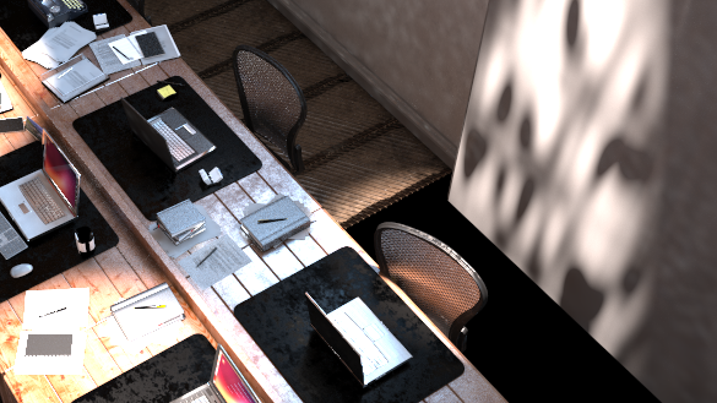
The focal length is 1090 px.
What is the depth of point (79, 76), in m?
5.982
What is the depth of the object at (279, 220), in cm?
529.7
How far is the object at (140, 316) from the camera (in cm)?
489.8
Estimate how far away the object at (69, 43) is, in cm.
623.5
